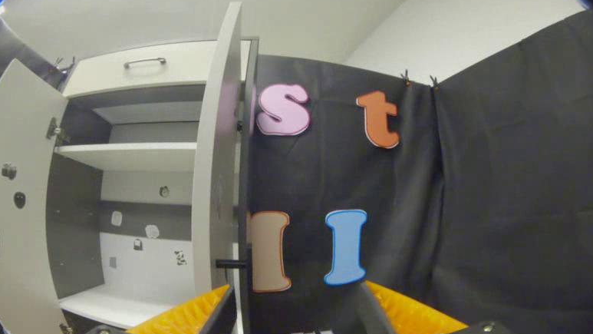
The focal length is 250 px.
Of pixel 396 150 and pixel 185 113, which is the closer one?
pixel 185 113

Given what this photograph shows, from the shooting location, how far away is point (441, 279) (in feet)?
2.61

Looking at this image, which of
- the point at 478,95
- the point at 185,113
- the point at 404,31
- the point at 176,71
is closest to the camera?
the point at 176,71

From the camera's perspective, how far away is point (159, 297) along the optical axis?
1.960 feet

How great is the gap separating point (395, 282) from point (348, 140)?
665mm

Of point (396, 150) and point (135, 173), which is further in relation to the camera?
point (396, 150)

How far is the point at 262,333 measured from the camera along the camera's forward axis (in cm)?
70.3

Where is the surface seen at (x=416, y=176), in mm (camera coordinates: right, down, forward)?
(488, 35, 913)

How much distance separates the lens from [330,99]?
0.94 meters

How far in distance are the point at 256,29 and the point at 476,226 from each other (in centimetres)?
227.2

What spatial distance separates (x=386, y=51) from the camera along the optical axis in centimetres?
161.2

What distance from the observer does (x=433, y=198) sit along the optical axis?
0.91m

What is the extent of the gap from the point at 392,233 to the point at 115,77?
41.71 inches

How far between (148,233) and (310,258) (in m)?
0.55

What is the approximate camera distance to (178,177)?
703 mm

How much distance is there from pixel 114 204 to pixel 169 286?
34.6cm

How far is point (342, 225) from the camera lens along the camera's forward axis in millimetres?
842

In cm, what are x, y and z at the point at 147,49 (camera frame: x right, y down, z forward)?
(-37.3, -34.8, 47.6)

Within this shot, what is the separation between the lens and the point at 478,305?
0.57 m

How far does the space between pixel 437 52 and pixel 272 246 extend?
140.8 cm

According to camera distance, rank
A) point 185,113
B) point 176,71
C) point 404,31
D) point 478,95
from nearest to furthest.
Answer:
point 176,71
point 185,113
point 478,95
point 404,31

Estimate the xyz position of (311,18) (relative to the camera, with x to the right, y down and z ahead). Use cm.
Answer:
(13.2, -145.1, 175.1)

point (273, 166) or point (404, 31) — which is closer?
point (273, 166)
